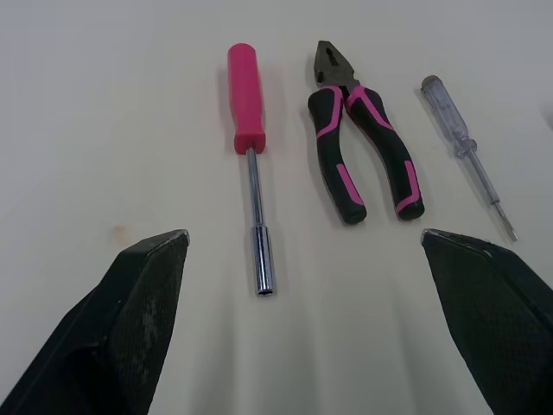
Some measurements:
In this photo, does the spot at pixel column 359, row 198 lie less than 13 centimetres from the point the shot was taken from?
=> Nope
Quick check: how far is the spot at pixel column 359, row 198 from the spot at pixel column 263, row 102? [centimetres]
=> Around 10.5 centimetres.
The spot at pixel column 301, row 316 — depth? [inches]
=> Somewhere near 6.3 inches.
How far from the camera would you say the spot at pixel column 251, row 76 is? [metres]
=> 0.214 metres from the camera.
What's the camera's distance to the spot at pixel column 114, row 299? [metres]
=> Around 0.062 metres.
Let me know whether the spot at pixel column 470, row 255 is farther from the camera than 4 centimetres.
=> Yep
